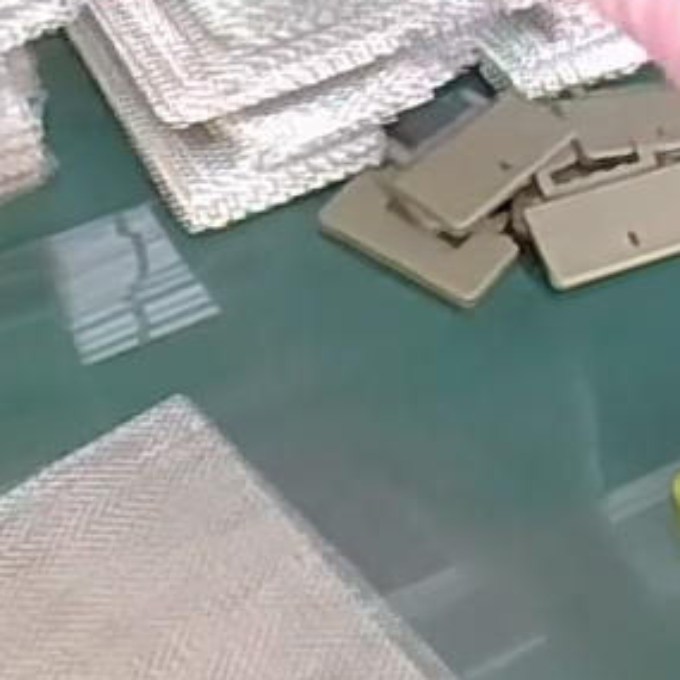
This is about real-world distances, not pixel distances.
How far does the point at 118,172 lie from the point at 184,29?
12.8 cm

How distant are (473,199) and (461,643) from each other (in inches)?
10.30

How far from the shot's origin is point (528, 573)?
76.0 centimetres

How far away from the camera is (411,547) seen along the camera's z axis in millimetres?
800

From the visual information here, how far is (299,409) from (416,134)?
18.9 cm

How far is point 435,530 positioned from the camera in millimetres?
791

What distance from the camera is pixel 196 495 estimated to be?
0.574m

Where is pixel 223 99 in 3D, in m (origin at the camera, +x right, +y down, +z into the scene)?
(-0.050, -0.103, 0.630)

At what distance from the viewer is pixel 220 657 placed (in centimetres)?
53.5

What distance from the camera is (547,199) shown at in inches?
26.04

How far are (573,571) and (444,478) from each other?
0.086 m

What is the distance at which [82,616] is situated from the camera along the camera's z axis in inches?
21.60

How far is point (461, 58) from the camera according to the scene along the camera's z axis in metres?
0.733

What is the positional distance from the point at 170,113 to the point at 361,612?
0.812ft

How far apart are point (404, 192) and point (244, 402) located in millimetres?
199

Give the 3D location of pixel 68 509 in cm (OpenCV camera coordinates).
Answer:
(-10.7, 6.7, 57.5)

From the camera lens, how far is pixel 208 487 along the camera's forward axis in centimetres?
57.6

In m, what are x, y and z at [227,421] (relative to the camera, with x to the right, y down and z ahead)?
(-0.063, 0.046, 0.820)
